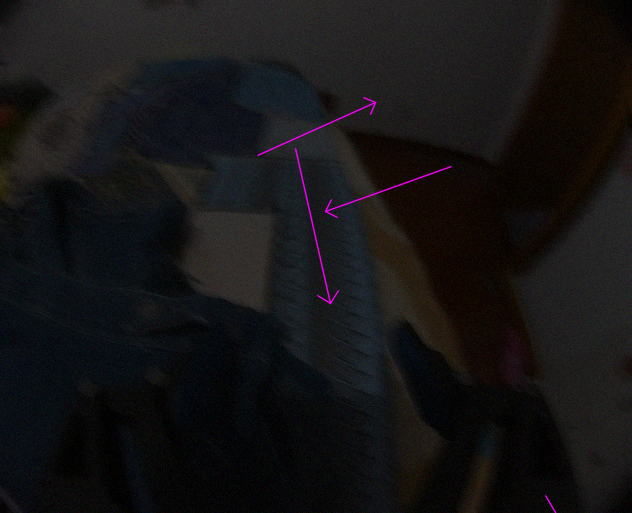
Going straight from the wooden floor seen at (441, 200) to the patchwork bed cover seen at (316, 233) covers 123.3 centimetres.
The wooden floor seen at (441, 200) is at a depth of 123.7 centimetres.
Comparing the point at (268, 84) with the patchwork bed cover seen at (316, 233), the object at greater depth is the point at (268, 84).
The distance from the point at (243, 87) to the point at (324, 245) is 42.0 centimetres.
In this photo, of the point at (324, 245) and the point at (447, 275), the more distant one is the point at (447, 275).
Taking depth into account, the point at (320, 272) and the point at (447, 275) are 89.9 centimetres apart.
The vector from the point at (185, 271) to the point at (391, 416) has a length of 19.4 centimetres.
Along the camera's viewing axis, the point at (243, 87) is 43.0 centimetres out.
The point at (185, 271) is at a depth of 19.7 centimetres.
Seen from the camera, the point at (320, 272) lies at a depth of 21.0 centimetres.
